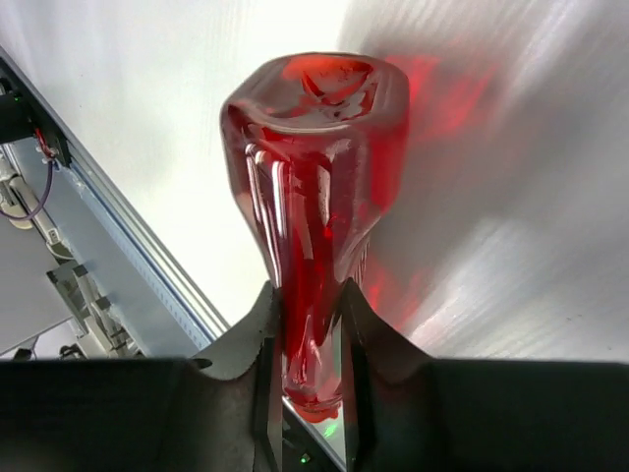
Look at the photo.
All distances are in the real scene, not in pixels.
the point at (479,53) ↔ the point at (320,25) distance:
7.1 cm
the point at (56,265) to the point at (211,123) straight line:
230.1 cm
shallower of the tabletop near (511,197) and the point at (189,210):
the tabletop near (511,197)
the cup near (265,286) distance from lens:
no cup in this image
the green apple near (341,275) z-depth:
no green apple in this image
